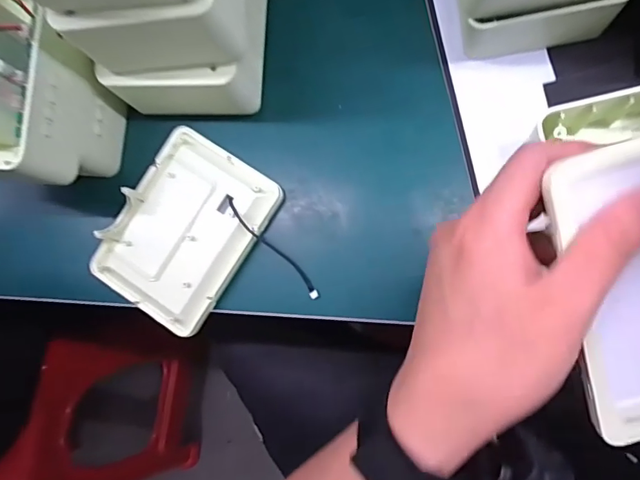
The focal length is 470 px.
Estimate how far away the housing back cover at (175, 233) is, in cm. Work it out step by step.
Opposite edges: (232, 154), (134, 306)
Real span ≈ 13.7 cm
Span in the image = sqrt((232 - 134)^2 + (306 - 154)^2) = 181 px
Distance from the camera = focal length * real span / span in the image = 470 * 13.7 / 181 = 35.6 cm
